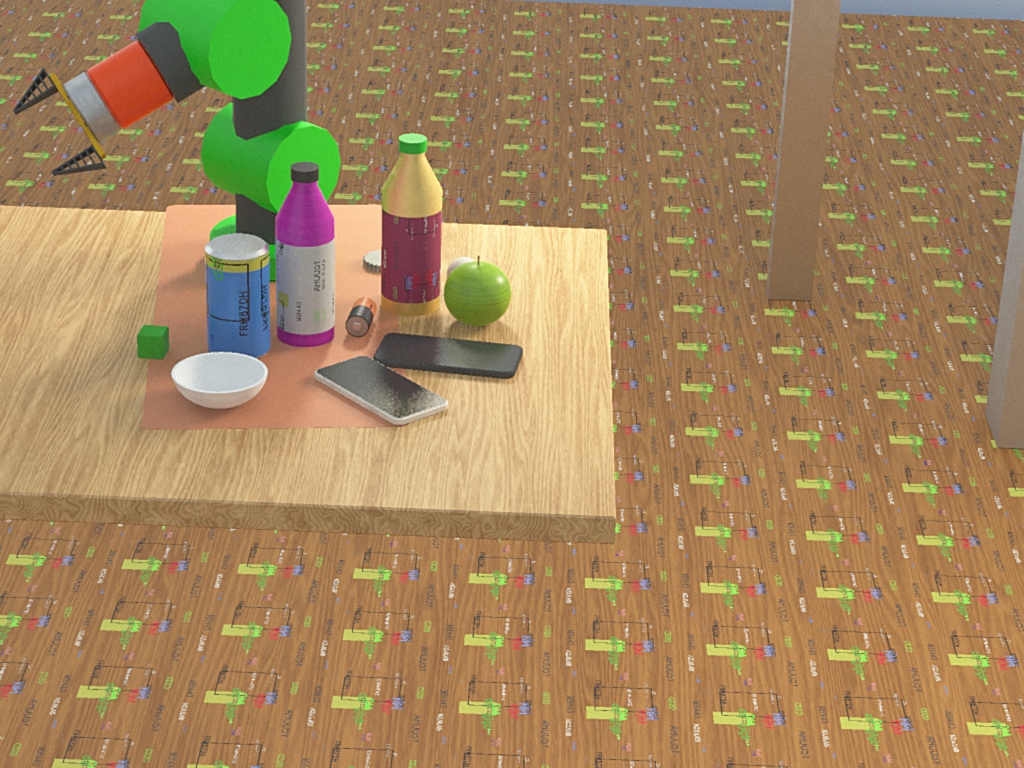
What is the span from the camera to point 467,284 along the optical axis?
2.490 meters

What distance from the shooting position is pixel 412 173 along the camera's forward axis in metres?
2.489

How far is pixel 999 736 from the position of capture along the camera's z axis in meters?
3.521

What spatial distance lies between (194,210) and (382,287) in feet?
1.204

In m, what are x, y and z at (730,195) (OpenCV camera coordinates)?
(0.525, -0.453, 5.568)

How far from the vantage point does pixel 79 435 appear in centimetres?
226.3

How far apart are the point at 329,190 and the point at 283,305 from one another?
22.4 cm

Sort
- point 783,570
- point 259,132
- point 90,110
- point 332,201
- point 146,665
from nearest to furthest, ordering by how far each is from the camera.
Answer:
1. point 90,110
2. point 259,132
3. point 146,665
4. point 783,570
5. point 332,201

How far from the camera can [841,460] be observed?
14.210ft

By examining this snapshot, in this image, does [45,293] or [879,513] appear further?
[879,513]

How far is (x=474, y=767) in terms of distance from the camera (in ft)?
11.164

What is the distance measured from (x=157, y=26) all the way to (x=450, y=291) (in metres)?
0.419

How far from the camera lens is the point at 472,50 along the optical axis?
21.449 feet

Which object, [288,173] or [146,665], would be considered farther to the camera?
[146,665]

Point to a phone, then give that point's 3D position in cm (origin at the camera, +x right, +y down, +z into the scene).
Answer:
[449, 355], at (-6.6, -3.0, 243.9)

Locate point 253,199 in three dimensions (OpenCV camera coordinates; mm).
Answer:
(-291, -207, 2603)

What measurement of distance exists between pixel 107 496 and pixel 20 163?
3.601 meters

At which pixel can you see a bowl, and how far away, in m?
[219, 379], 2.370 m

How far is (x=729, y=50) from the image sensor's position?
260.55 inches
